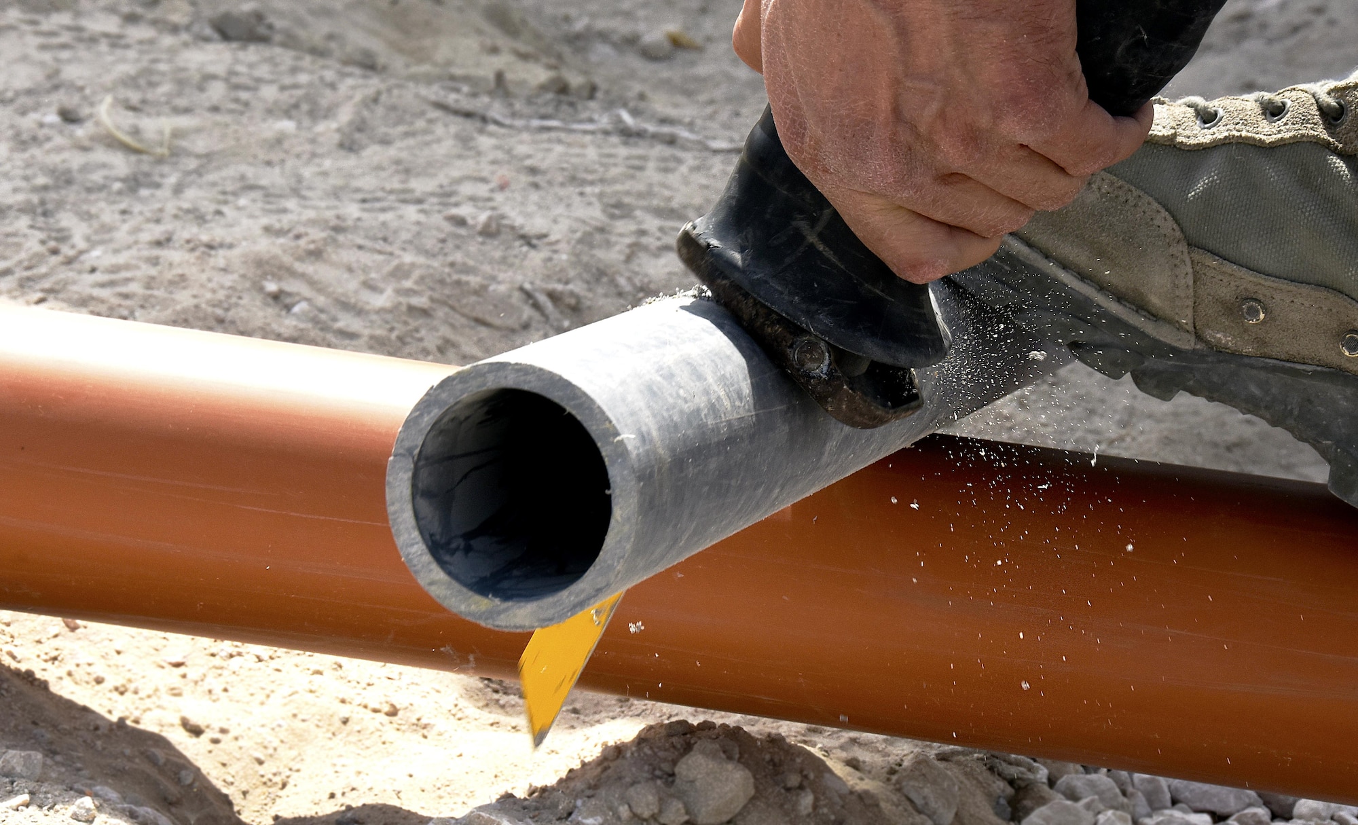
Across, is the gray pipe at (637, 452) bigger than 100 mm? Yes or no?
No
For my lab report, what is the width of the saw blade at (558, 664)? Roughly is fine.
20 mm
Report the point-to-point distance between the saw blade at (558, 664) and the gray pipe at (637, 452). Roughly is fine.
150 mm
Determine the physical width of the cut pipe end at (504, 496). Roughly is fine.
78 mm
